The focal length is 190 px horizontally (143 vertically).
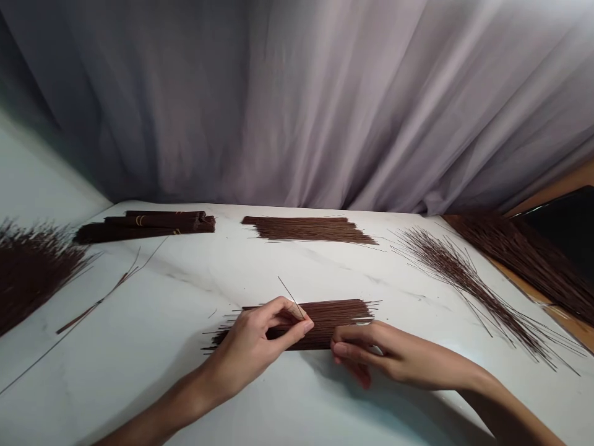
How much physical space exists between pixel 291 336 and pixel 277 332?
0.051m

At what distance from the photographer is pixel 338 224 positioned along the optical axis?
0.551m

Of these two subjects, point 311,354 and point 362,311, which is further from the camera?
point 362,311

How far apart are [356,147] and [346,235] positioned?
284 mm

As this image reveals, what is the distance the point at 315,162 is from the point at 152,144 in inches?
15.12

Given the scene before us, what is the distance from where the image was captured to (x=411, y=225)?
570 mm

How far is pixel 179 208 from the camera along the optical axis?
22.76 inches

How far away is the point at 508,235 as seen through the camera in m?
0.457

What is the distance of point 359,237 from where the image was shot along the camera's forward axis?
0.512 m

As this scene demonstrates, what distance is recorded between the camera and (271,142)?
42.4 cm

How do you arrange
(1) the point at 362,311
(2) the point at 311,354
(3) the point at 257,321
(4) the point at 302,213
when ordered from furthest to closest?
(4) the point at 302,213, (1) the point at 362,311, (2) the point at 311,354, (3) the point at 257,321

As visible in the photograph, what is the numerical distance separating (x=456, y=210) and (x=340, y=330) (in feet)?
1.922

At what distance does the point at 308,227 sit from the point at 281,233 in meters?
0.080

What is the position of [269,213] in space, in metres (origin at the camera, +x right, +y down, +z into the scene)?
(-0.082, -0.041, 0.580)

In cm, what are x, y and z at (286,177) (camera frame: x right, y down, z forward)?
(-3.1, -16.6, 52.3)

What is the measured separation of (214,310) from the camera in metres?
0.324

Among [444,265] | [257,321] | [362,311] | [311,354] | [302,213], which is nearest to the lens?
[257,321]

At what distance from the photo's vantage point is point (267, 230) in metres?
0.510

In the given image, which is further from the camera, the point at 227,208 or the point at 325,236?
the point at 227,208

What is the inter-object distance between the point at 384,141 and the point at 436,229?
1.158ft

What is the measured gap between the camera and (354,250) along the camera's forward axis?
18.33 inches

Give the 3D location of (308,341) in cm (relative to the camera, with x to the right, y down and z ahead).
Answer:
(1.8, 24.4, 30.7)

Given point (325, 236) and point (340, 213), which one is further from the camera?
point (340, 213)
